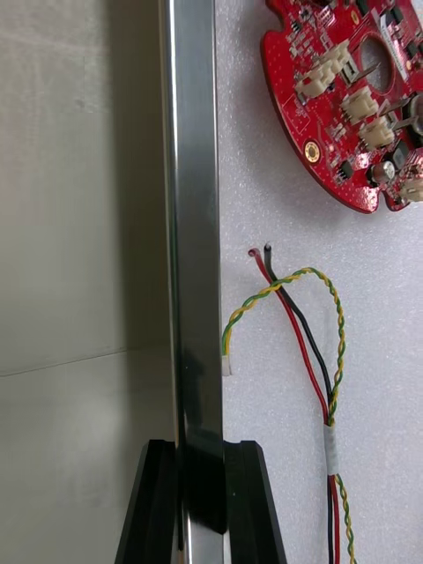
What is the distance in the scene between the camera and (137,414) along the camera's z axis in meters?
0.122

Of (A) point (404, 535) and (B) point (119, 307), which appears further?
(A) point (404, 535)

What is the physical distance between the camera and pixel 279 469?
0.155 m

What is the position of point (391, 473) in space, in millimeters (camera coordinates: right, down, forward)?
(104, 106, 190)

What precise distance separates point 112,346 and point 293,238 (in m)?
0.083

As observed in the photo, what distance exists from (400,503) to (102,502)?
173 mm

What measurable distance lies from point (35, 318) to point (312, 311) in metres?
0.109

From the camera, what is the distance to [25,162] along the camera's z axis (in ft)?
0.323

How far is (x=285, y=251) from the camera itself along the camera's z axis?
142mm

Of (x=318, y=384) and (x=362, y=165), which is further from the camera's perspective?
(x=318, y=384)

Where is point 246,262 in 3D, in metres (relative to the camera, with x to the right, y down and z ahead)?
(0.016, -0.008, 0.134)

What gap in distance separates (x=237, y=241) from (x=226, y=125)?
0.041 m

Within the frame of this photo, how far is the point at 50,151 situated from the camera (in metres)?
0.101

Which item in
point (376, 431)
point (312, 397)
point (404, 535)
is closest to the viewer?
point (312, 397)

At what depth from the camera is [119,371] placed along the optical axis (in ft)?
0.386

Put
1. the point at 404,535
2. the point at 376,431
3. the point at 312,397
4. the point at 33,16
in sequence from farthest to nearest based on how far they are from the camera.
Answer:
1. the point at 404,535
2. the point at 376,431
3. the point at 312,397
4. the point at 33,16

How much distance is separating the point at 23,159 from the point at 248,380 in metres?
0.111

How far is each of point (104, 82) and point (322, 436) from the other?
6.71 inches

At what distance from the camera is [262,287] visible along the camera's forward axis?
0.138 m

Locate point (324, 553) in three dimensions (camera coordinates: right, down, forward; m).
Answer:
(0.061, 0.138, 0.174)

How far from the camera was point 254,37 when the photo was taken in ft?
0.408

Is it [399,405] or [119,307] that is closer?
[119,307]

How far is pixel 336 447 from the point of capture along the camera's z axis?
6.62 inches
